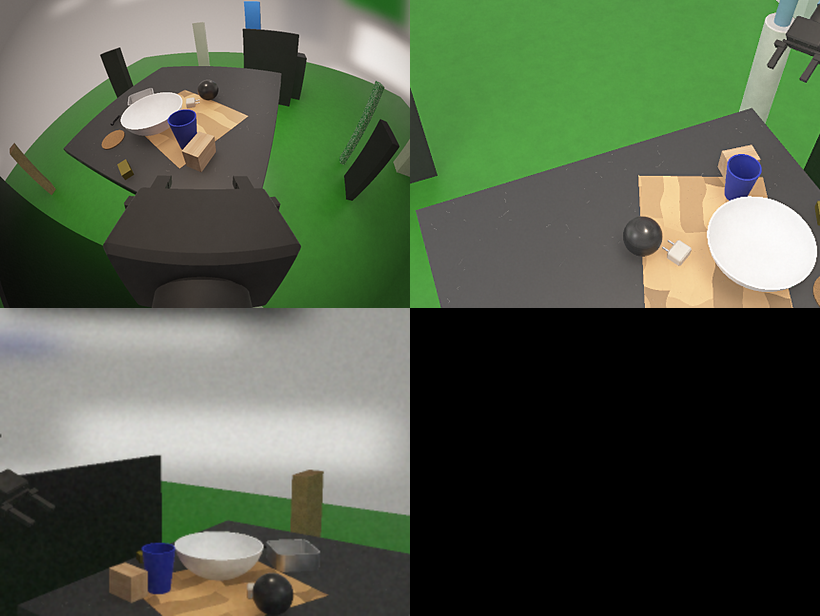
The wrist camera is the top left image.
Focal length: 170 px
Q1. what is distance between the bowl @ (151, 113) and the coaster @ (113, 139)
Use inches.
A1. 6.3 in

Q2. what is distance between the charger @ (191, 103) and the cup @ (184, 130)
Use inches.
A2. 8.6 in

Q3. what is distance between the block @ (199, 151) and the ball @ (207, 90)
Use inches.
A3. 10.9 in

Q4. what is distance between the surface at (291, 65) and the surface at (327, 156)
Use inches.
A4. 43.5 in

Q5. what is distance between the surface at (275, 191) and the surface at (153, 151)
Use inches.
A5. 43.4 in

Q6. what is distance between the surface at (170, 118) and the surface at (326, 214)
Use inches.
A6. 52.8 in

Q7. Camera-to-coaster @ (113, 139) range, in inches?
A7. 19.5 in

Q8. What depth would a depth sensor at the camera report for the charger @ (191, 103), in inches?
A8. 21.3 in

